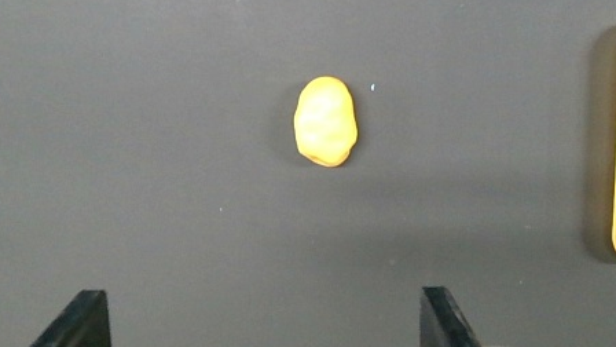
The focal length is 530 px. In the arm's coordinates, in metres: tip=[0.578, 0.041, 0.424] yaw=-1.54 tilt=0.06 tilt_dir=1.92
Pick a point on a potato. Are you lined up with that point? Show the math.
Potato: pixel (325, 121)
Spot straight below the gripper: (311, 142)
Offset right in the image ≈ 0.014 m
Offset up in the image ≈ 0.022 m
Image right, in the arm's axes = (cos(yaw), sin(yaw)) = (cos(-1.54), sin(-1.54)) = (0.031, -1.000)
Image up, in the arm's axes = (-sin(yaw), cos(yaw)) = (1.000, 0.031)
Move = offset right × image right + offset up × image up = 0.014 × (0.031, -1.000) + 0.022 × (1.000, 0.031) = (0.022, -0.013) m
Target = tip + move = (0.578, 0.041) + (0.022, -0.013) = (0.600, 0.028) m
Distance to move = √(0.022² + (-0.013)²) = 0.026 m
Lined up (within 0.02 m)? 0.026 ≥ 0.02, so no
